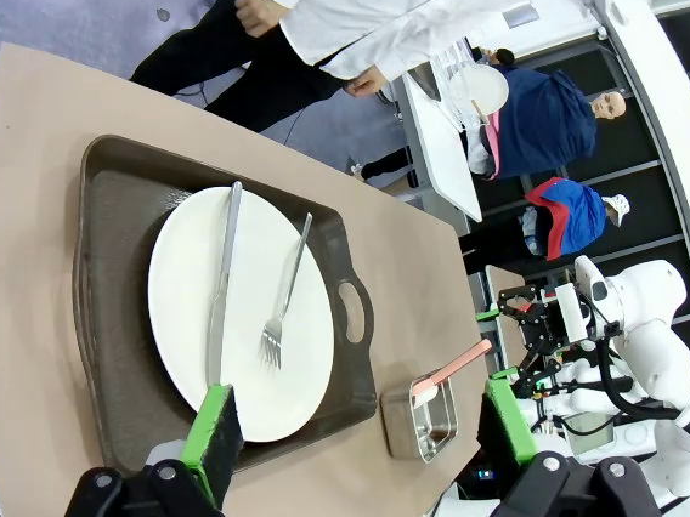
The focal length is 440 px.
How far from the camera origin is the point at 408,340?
771 mm

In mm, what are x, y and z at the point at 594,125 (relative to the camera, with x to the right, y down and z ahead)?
(1263, -686, 1929)

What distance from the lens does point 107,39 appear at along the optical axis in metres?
1.244

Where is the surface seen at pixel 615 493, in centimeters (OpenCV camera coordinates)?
(6.1, 5.3, 7.7)

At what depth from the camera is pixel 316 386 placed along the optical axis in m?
0.476

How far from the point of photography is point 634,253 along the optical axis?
3.832 metres

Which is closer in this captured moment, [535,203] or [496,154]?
[496,154]

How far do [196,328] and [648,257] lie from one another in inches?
183.24

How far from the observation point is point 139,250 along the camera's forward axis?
353mm

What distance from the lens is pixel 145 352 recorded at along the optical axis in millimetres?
329

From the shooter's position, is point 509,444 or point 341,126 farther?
point 341,126

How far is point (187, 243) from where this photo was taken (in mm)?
384

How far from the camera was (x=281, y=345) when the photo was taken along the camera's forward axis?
45.8 centimetres

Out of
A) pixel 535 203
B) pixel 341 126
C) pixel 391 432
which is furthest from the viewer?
pixel 535 203

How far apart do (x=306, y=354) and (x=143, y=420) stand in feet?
0.696

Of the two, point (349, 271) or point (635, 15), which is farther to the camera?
point (635, 15)

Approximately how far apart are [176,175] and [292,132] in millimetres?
1890

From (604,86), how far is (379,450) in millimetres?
4662

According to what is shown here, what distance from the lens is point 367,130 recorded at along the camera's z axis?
3.089 meters

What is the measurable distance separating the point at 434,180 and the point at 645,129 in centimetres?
387.3

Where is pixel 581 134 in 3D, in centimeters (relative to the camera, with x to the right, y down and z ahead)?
(119.5, -64.1, 196.3)

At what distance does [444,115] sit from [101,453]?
5.254 feet

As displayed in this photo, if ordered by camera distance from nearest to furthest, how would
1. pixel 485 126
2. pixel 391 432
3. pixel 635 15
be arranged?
pixel 391 432
pixel 485 126
pixel 635 15
